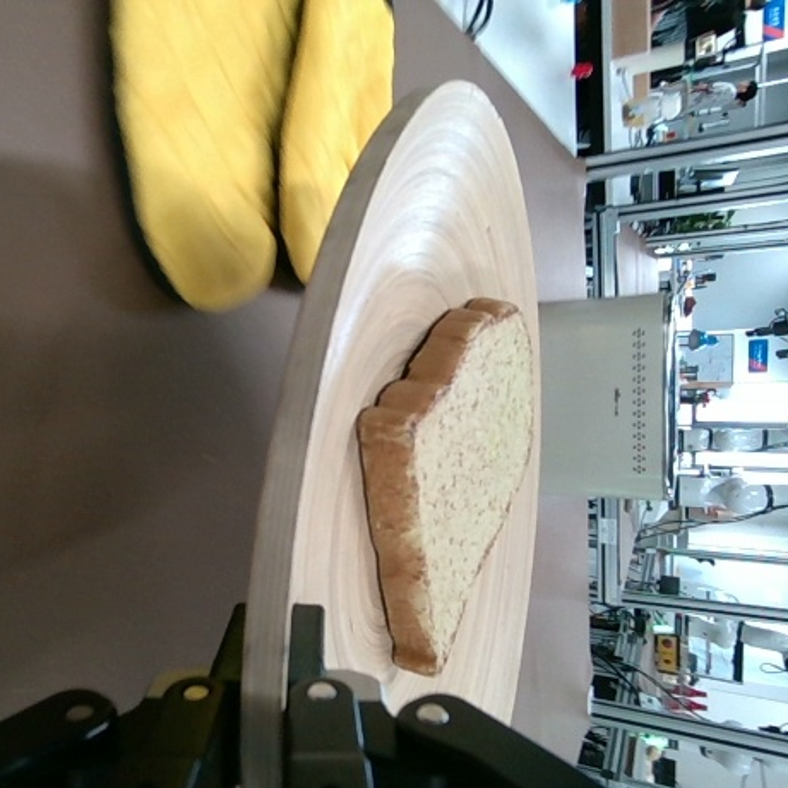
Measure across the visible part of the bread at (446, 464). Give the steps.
True span ≈ 13.3 cm
Edges: (446, 314), (446, 658)
Apparent span = 658 − 314 = 344 px
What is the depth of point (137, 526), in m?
0.275
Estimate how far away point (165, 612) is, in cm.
29.0
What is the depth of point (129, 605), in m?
0.272
